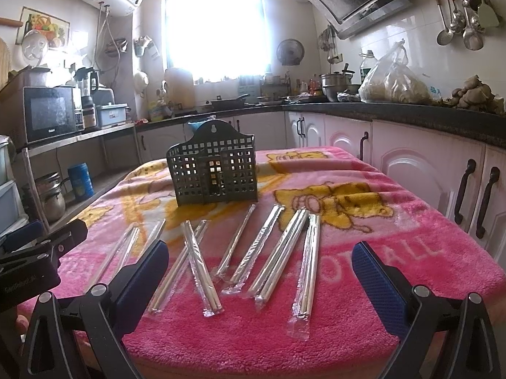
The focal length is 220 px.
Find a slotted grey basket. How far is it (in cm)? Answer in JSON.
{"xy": [212, 166], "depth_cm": 43.2}
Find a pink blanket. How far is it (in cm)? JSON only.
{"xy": [241, 353], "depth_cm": 14.5}
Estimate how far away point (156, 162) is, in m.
0.818
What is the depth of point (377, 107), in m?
0.510
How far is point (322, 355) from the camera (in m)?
0.134
